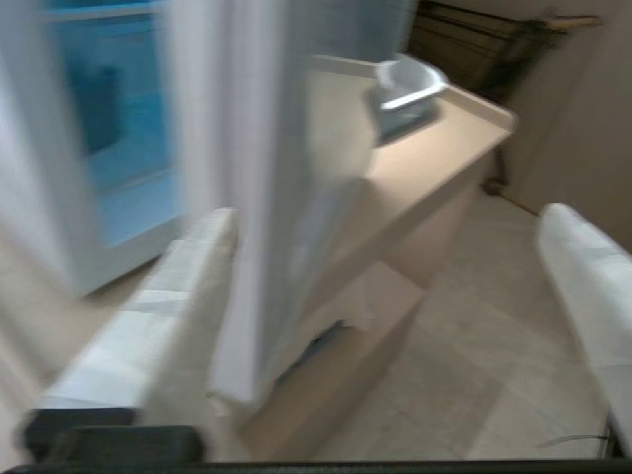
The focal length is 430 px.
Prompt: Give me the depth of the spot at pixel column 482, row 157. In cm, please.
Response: approx. 78.4 cm

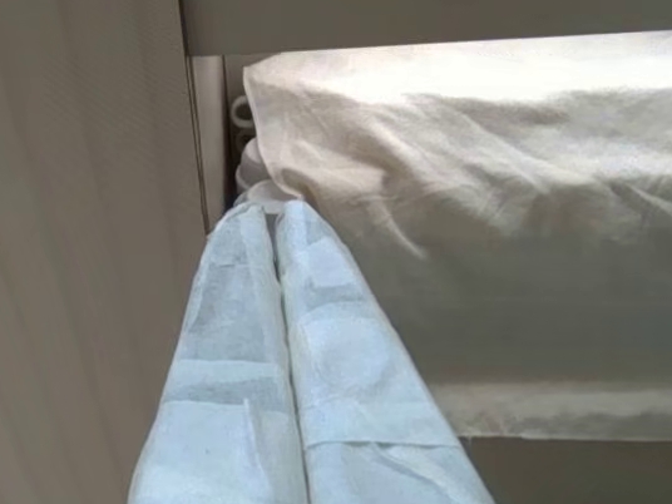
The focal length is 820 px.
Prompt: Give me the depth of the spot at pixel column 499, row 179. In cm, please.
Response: approx. 78.3 cm

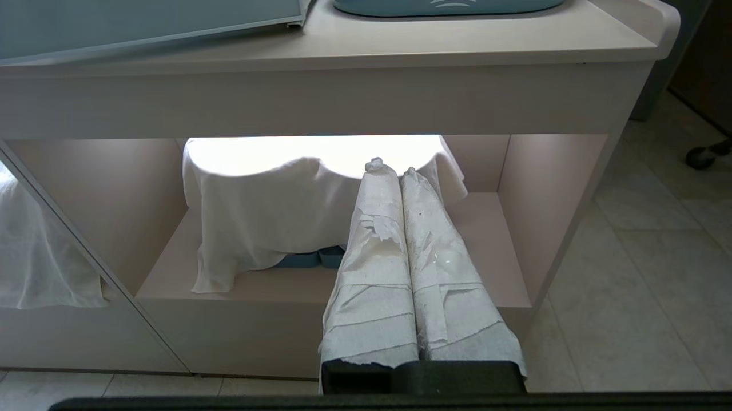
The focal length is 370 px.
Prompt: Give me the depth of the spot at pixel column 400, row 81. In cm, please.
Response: approx. 41.9 cm

